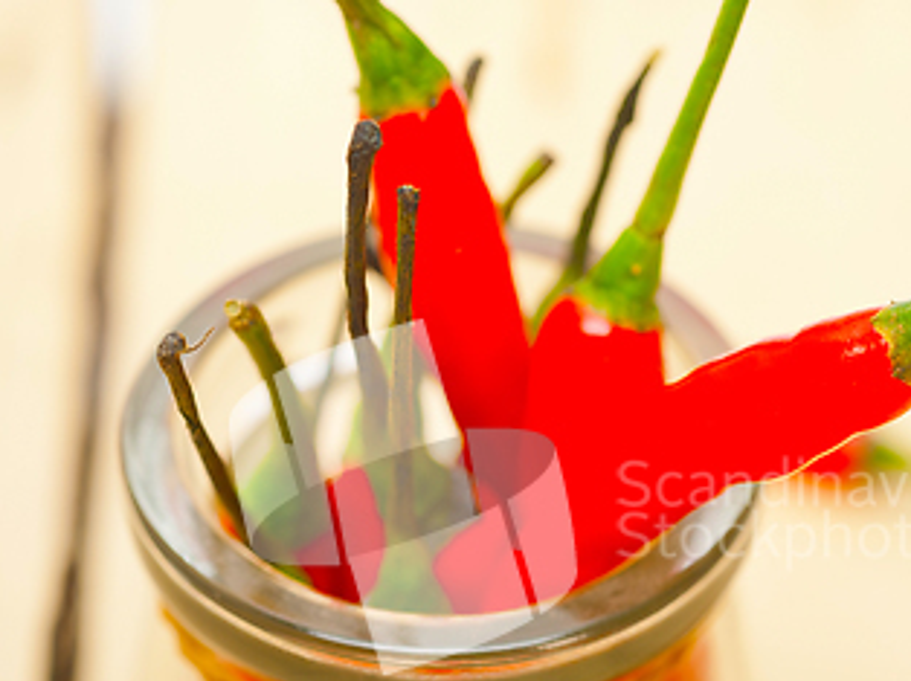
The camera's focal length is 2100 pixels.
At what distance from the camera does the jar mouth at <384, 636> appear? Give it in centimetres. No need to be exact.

approx. 18 centimetres

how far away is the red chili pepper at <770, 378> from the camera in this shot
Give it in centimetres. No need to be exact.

approx. 18 centimetres

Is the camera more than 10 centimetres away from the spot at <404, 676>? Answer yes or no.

yes

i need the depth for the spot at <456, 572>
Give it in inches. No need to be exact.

approx. 8 inches

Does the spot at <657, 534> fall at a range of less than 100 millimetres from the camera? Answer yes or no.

no

